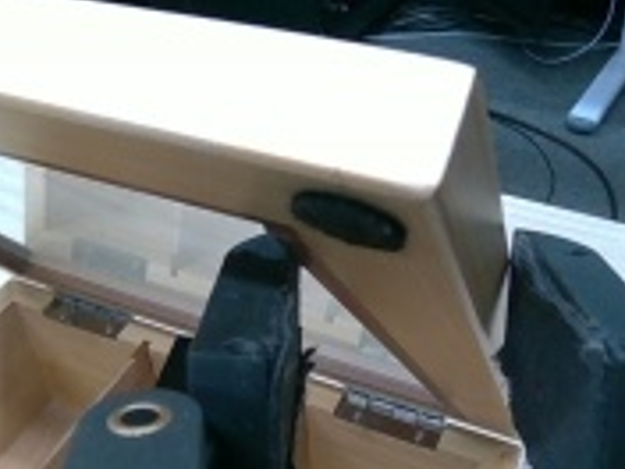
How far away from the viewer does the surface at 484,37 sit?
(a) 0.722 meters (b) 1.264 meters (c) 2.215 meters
c
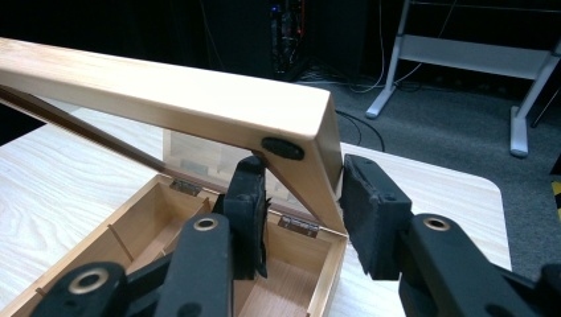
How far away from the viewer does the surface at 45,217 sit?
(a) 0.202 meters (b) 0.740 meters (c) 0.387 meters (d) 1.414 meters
c
